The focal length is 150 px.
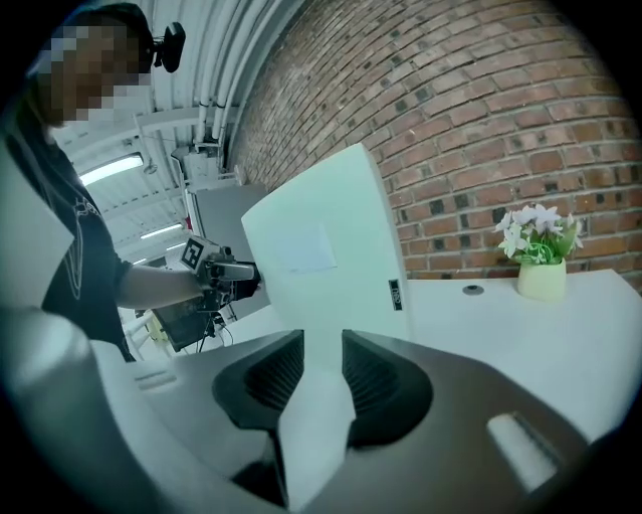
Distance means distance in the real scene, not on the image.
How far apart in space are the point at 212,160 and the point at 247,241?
6.246 ft

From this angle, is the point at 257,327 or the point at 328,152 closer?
the point at 257,327

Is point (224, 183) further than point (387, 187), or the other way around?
point (224, 183)

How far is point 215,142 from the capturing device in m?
1.42

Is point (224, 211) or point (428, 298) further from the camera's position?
point (224, 211)

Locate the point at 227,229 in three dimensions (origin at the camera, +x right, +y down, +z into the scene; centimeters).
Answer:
(-60.0, -17.4, 88.1)

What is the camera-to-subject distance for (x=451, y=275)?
0.41 meters

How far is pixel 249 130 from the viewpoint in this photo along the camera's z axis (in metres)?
1.14

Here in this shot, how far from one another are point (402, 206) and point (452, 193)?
169 millimetres

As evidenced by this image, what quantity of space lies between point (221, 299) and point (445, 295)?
55.4 cm

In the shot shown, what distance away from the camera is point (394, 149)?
422mm

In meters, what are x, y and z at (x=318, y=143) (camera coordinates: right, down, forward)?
(-0.010, -0.555, 0.643)

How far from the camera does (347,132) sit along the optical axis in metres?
0.52

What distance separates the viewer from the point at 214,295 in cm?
27.1

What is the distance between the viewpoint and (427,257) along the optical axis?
463 mm

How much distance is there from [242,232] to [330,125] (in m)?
0.81

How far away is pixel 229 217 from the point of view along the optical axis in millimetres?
894

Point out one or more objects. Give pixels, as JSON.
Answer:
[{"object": "panel", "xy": [323, 251]}]
